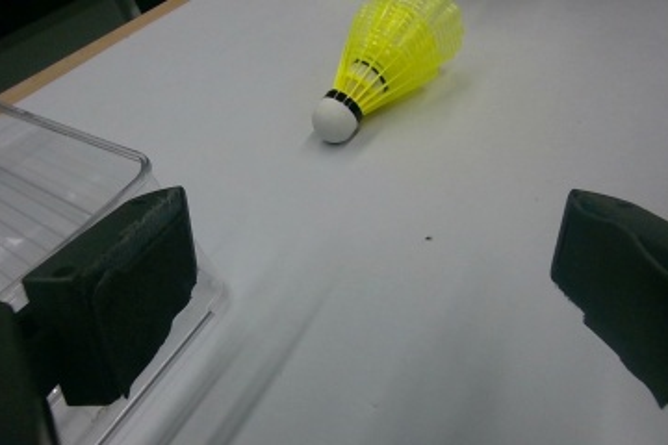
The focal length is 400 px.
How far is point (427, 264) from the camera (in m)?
0.18
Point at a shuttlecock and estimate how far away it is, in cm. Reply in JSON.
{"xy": [407, 32], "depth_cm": 23.7}
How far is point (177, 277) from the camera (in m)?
0.09
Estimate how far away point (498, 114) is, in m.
0.24
